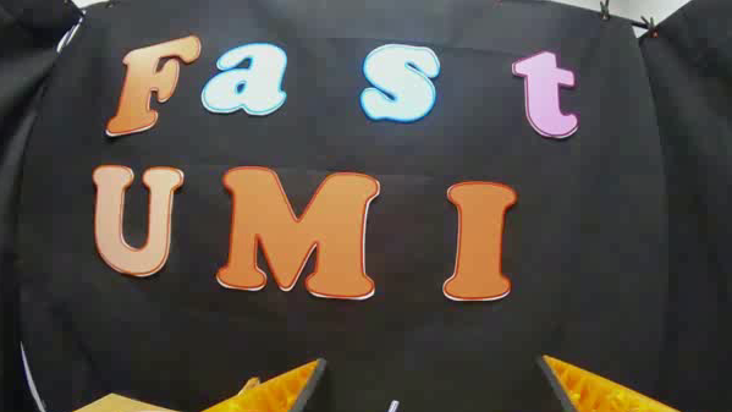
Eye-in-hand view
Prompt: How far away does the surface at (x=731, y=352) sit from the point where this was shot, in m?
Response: 0.549

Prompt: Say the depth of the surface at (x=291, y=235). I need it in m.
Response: 0.843

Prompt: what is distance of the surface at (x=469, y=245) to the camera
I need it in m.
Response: 0.829

